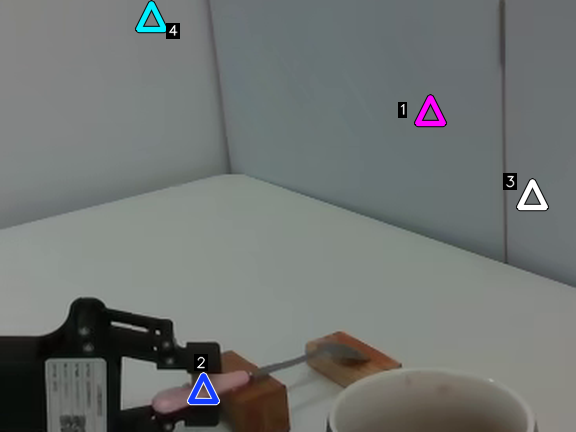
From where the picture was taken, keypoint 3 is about 70.9 centimetres away.
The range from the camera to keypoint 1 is 77.6 centimetres.
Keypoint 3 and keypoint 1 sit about 11.5 centimetres from each other.
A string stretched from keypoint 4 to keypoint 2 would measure 57.6 centimetres.
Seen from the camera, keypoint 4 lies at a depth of 99.6 centimetres.
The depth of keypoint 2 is 51.7 centimetres.
